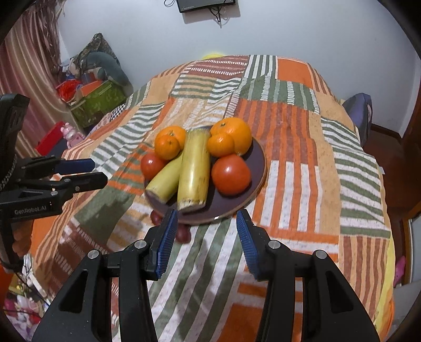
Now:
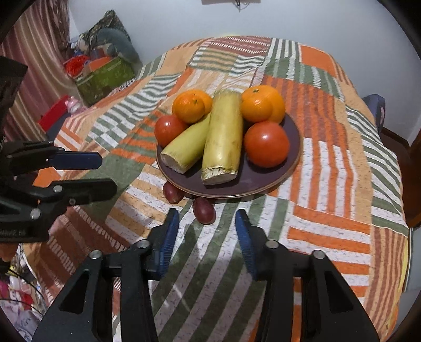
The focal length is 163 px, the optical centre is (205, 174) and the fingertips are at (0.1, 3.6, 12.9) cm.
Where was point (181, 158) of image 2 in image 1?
[161, 193]
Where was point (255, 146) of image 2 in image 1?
[219, 178]
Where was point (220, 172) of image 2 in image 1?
[190, 203]
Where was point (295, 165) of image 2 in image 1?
[258, 189]
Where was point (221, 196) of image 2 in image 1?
[194, 221]
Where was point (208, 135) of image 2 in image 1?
[181, 172]
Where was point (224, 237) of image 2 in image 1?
[197, 253]
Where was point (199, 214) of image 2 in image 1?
[177, 236]
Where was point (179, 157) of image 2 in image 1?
[160, 192]
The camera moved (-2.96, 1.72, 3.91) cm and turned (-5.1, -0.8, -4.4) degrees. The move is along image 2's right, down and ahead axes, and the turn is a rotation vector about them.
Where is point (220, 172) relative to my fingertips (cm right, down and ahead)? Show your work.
Match in image 1: (190, 203)
Lens distortion: small
Corrected for the turn = (190, 203) rotated by (5.1, 0.8, 4.4) degrees = (191, 187)
Parallax in x = 191 - 220 = -29 px
Pixels from centre = 191 - 205 = -14 px
Depth = (focal length * move right - pixels from centre * move ahead) / parallax = (163 * (-2.96) - (-14) * 3.91) / (-29) = (-482.48 - (-54.74)) / (-29) = -427.74 / (-29) = 14.7 cm
Right of the camera = (x - centre x) * depth / focal length = (220 - 205) * 14.7 / 163 = 1.4 cm
Down from the camera = (y - centre y) * depth / focal length = (172 - 174) * 14.7 / 163 = -0.2 cm
From the fingertips = (right, down, depth) - fingertips = (1.4, -0.2, 14.7) - (0.1, 3.6, 12.9) = (1.3, -3.8, 1.8) cm
Between the fingers? no
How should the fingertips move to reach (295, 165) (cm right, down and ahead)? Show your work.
Match in image 1: (258, 189)
Lens distortion: too large to triangulate
Estimated depth ~ 15.3 cm
Right of the camera ~ 9.4 cm
Down from the camera ~ -1.0 cm
From the fingertips = (right, down, depth) - fingertips = (9.4, -1.0, 15.3) - (0.1, 3.6, 12.9) = (9.3, -4.6, 2.4) cm
Between the fingers? no
